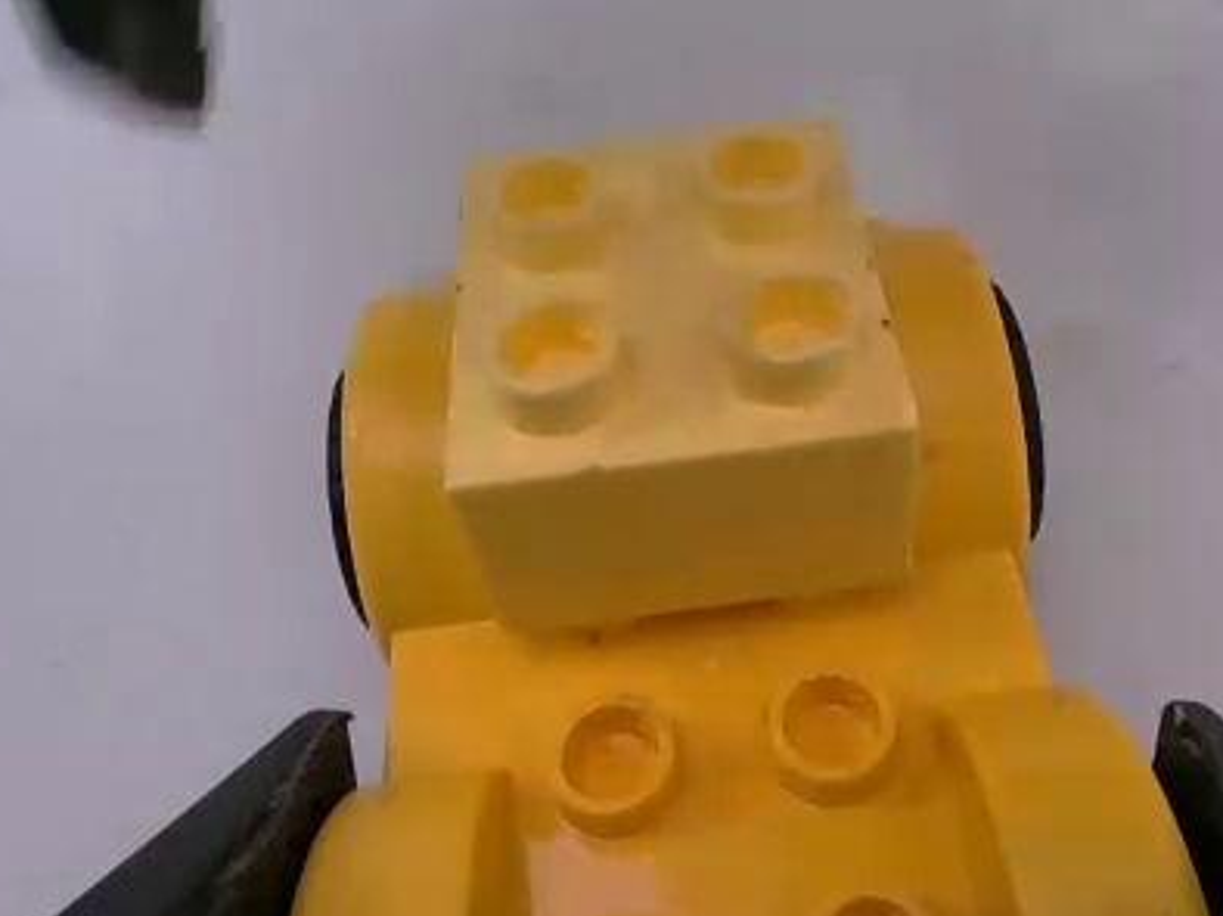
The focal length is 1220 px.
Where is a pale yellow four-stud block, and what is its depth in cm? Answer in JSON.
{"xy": [684, 510], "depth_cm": 8.5}
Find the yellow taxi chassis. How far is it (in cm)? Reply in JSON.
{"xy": [709, 662], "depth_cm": 9.3}
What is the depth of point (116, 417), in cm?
14.2
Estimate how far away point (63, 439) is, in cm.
14.0
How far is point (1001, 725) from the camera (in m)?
0.08
